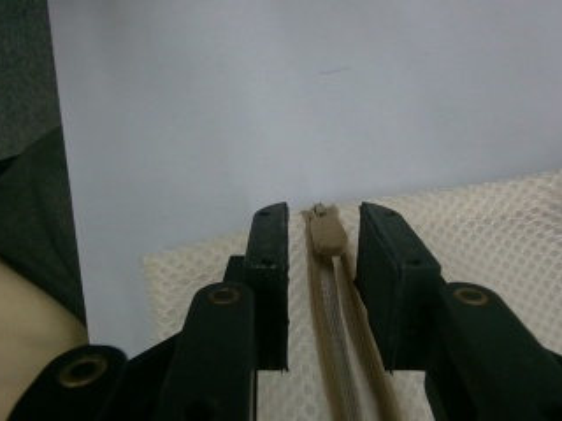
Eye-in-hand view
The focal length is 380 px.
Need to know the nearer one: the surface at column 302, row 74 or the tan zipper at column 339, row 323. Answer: the tan zipper at column 339, row 323
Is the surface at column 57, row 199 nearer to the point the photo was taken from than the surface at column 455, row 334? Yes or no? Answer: no
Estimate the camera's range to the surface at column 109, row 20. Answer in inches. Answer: 6.8 inches
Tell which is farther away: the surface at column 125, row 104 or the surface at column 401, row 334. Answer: the surface at column 125, row 104
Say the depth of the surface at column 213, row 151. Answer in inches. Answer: 6.1 inches
